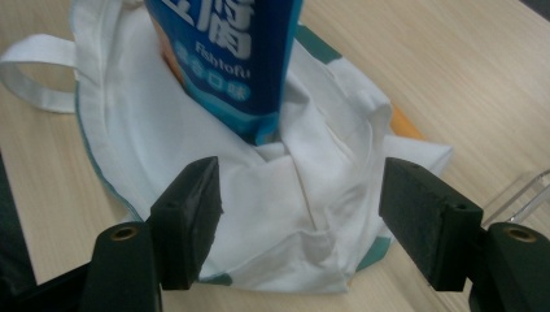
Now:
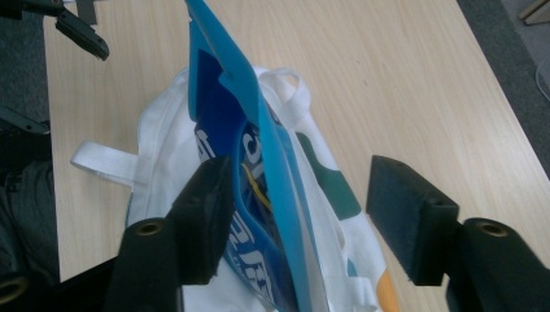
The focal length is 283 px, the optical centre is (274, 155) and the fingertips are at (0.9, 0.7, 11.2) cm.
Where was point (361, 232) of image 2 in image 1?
[350, 73]
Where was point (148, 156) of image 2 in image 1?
[91, 55]
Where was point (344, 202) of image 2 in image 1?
[322, 50]
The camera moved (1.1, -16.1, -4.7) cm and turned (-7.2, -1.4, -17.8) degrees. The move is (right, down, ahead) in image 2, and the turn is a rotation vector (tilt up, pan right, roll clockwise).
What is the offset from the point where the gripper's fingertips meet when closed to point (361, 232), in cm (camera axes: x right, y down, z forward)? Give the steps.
In image 1: (350, 73)
Lens distortion: small
Corrected for the turn = (350, 73) rotated by (7.2, 1.4, 17.8) degrees = (389, 63)
Shift in y = 63 - 232 = -169 px
Pixels from centre = 63 - 155 = -92 px
Depth = (focal length × move down - pixels from centre × move ahead) / shift = (283 × (-16.1) - (-92) × (-4.7)) / (-169) = (-4556.3 - 432.4) / (-169) = -4988.7 / (-169) = 29.5 cm
Right of the camera = (x - centre x) × depth / focal length = (361 - 274) × 29.5 / 283 = 9.1 cm
Down from the camera = (y - centre y) × depth / focal length = (232 - 155) × 29.5 / 283 = 8.0 cm
From the fingertips = (right, down, depth) - fingertips = (9.1, 8.0, 29.5) - (0.9, 0.7, 11.2) = (8.2, 7.3, 18.3) cm
If I closed now, would that point be between the fingertips? no
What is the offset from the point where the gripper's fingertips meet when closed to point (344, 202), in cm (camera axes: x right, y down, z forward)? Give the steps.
In image 1: (322, 50)
Lens distortion: small
Corrected for the turn = (322, 50) rotated by (7.2, 1.4, 17.8) degrees = (369, 30)
Shift in y = 30 - 202 = -172 px
Pixels from centre = 30 - 155 = -125 px
Depth = (focal length × move down - pixels from centre × move ahead) / shift = (283 × (-16.1) - (-125) × (-4.7)) / (-172) = (-4556.3 - 587.5) / (-172) = -5143.8 / (-172) = 29.9 cm
Right of the camera = (x - centre x) × depth / focal length = (344 - 274) × 29.9 / 283 = 7.4 cm
Down from the camera = (y - centre y) × depth / focal length = (202 - 155) × 29.9 / 283 = 5.0 cm
From the fingertips = (right, down, depth) - fingertips = (7.4, 5.0, 29.9) - (0.9, 0.7, 11.2) = (6.5, 4.3, 18.7) cm
If I closed now, would that point be between the fingertips? no
